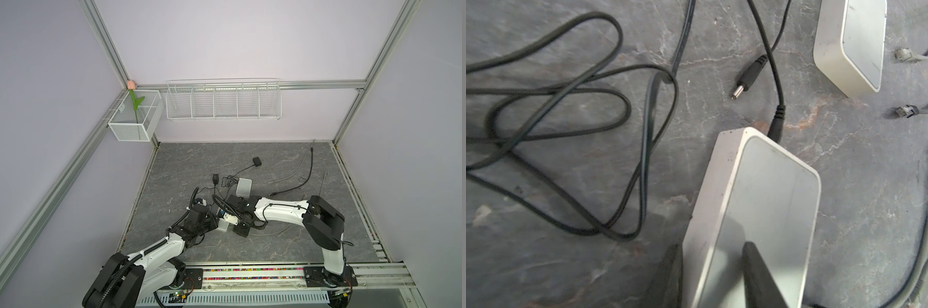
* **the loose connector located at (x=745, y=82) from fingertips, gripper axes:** 2.4 cm to the right; 5.8 cm up; 6.3 cm forward
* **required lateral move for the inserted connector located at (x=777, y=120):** right
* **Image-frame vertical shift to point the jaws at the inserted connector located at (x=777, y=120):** up
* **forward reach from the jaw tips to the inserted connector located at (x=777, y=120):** 6.3 cm
